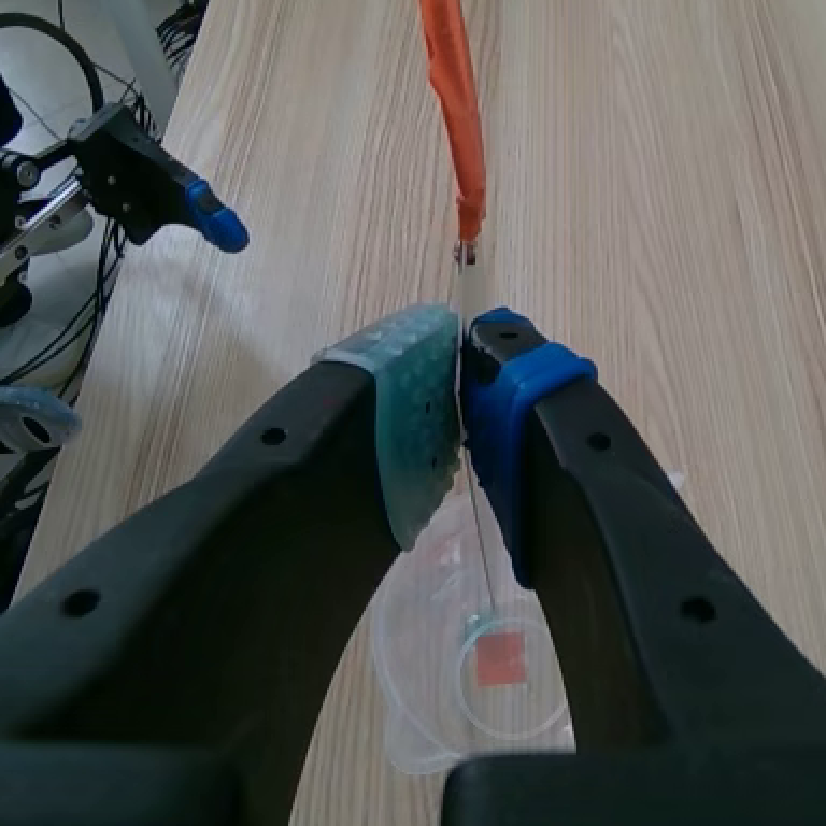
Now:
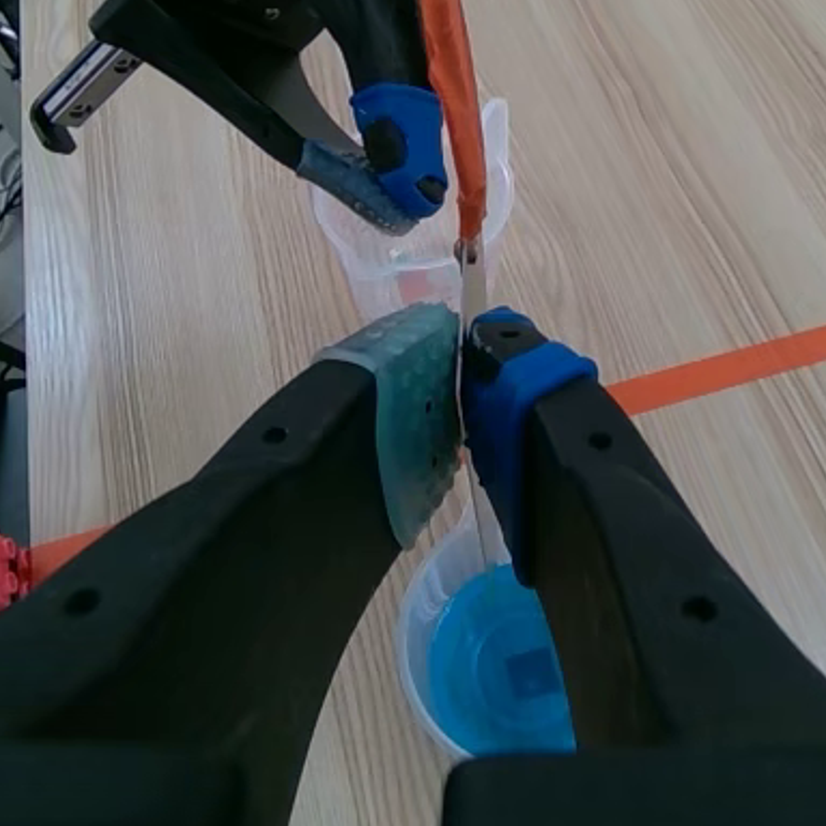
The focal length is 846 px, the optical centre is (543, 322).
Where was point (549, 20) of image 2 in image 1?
[768, 286]
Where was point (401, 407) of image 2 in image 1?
on the gripper
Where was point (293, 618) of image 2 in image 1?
on the gripper
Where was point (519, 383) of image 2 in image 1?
on the gripper
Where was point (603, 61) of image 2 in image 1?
out of view
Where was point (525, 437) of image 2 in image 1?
on the gripper
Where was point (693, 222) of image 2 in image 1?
out of view
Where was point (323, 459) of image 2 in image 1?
on the gripper
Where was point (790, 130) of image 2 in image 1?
out of view
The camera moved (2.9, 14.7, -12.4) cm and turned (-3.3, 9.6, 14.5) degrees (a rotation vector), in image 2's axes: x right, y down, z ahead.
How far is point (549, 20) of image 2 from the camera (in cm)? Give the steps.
In image 1: (768, 286)
Lens distortion: small
With the camera's turn undone = (768, 286) rotated by (3.3, -9.6, -14.5) degrees = (602, 203)
Shift in y = 203 − 20 = 183 px
Pixels from centre = 203 − 322 = -119 px
Depth = (focal length × move down − pixels from centre × move ahead) ÷ shift = (846 × 14.7 − (-119) × (-12.4)) ÷ 183 = (12436.2 − 1475.6) ÷ 183 = 10960.6 ÷ 183 = 59.9 cm
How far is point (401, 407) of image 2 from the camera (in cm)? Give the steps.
In image 1: it moves with the camera, so can't triangulate
Depth ≈ 10.9 cm
